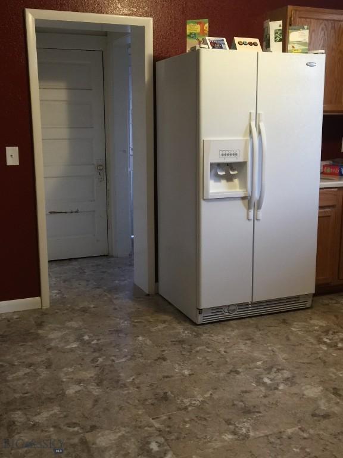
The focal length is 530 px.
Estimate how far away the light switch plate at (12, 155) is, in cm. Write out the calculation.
Opposite edges: (12, 146), (12, 166)
Actual size ~ 13.4 cm
Size in the image = 166 - 146 = 20 px
Distance from the camera = focal length * actual size / size in the image = 530 * 13.4 / 20 = 355.1 cm
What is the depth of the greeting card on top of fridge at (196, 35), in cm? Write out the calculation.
Opposite edges: (188, 20), (188, 51)
Actual size ~ 22.4 cm
Size in the image = 51 - 20 = 31 px
Distance from the camera = focal length * actual size / size in the image = 530 * 22.4 / 31 = 383.0 cm
